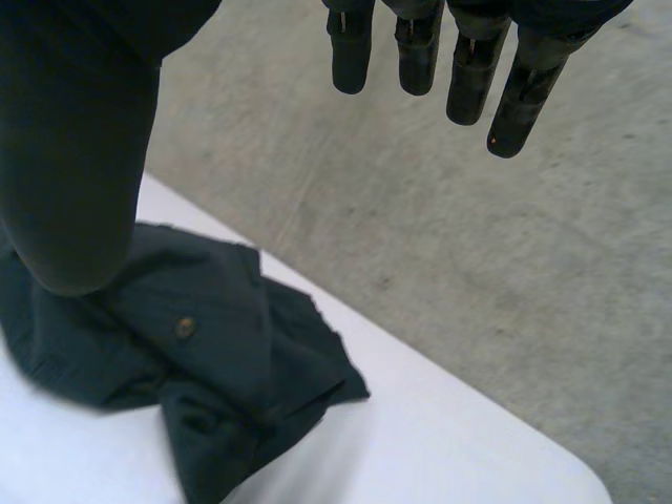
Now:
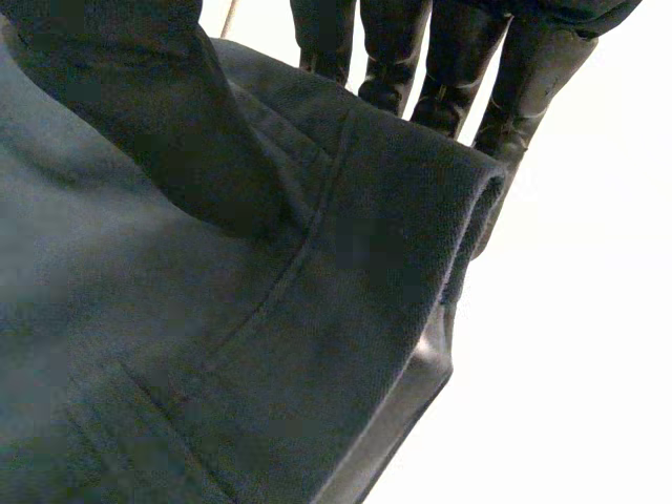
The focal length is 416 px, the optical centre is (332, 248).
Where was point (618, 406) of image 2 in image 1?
[420, 388]
